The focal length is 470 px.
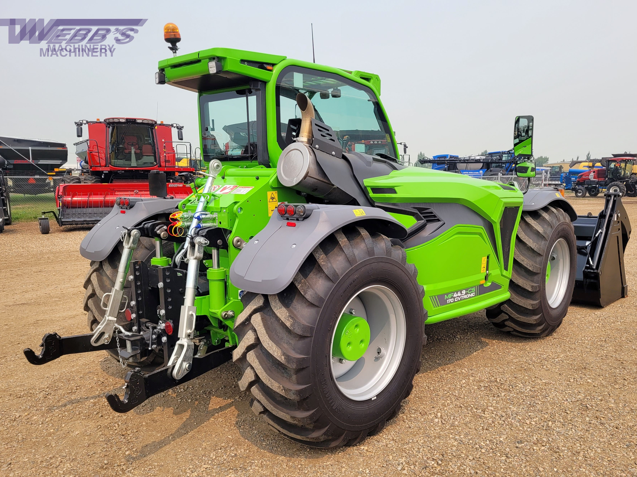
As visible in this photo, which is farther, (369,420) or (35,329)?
(35,329)

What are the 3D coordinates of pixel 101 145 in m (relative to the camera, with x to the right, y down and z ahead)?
(-8.03, -3.47, 17.54)

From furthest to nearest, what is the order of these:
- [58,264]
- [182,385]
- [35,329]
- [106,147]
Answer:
[106,147], [58,264], [35,329], [182,385]

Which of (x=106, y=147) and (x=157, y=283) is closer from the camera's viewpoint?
(x=157, y=283)

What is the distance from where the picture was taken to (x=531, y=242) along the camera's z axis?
447 cm

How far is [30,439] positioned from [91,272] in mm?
1295

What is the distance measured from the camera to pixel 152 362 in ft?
12.2

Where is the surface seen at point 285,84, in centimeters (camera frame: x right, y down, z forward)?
(-23, -106, 326)

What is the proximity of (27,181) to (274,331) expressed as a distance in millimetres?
22154

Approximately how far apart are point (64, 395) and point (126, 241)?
130 cm

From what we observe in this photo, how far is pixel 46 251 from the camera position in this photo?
1006 cm

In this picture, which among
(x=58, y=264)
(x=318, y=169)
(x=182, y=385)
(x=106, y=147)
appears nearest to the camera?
(x=318, y=169)

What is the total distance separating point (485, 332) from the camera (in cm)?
484

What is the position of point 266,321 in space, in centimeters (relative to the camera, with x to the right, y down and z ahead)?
(-28, 45, 255)

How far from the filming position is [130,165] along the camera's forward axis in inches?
605

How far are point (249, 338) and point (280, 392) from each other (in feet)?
1.06

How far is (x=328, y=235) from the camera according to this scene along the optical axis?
273 centimetres

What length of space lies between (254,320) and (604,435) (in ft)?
7.37

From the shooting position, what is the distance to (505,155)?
71.4ft

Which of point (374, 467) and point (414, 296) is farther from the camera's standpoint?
point (414, 296)

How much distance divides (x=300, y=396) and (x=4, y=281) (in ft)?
22.4

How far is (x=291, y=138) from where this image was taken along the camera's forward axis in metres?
3.32

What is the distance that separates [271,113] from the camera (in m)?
3.21
